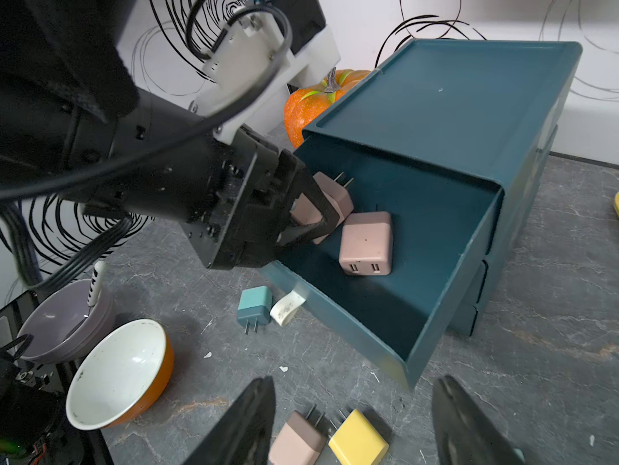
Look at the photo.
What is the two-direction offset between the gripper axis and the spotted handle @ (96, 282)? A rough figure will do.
Left: 34 centimeters and down: 14 centimeters.

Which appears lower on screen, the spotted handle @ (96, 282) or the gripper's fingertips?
The gripper's fingertips.

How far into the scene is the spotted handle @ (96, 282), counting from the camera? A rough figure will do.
Approximately 38 centimeters.

